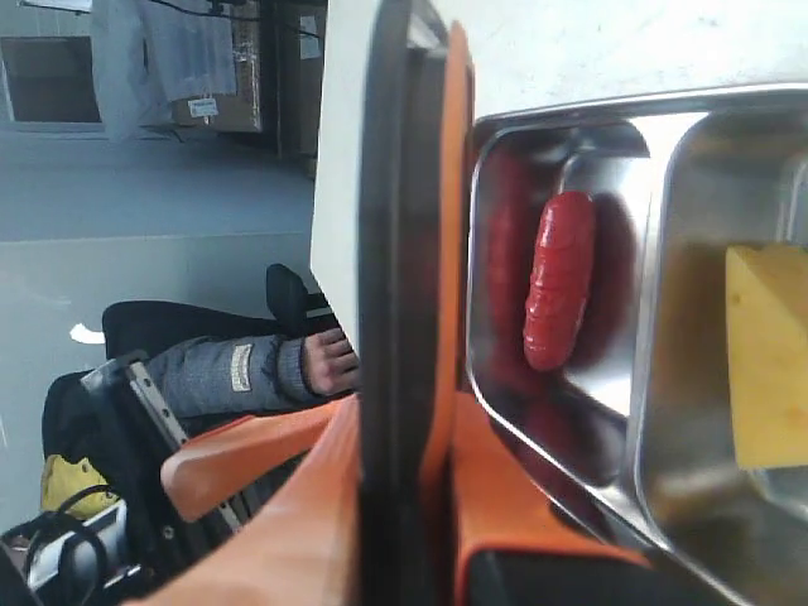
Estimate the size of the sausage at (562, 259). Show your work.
Actual size ≈ 9.0 cm
Endpoints: (545, 370), (573, 193)
Apparent size = √((573 − 545)² + (370 − 193)²) = 179 px
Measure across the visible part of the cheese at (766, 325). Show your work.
Actual size ≈ 7.0 cm
Endpoints: (766, 246), (766, 467)
Apparent size = 467 − 246 = 221 px
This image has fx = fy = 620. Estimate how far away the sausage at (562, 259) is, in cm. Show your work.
Depth = focal length × actual size / apparent size = 620 × 9.0 / 179 = 31.2 cm
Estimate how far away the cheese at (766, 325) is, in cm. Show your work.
Depth = focal length × actual size / apparent size = 620 × 7.0 / 221 = 19.6 cm
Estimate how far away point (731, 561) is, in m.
0.212
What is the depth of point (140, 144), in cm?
223.5
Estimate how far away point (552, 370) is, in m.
0.332
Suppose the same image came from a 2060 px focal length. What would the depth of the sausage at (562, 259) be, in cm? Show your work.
Depth = focal length × actual size / apparent size = 2060 × 9.0 / 179 = 103.6 cm
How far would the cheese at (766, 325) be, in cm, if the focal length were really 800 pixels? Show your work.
Depth = focal length × actual size / apparent size = 800 × 7.0 / 221 = 25.3 cm
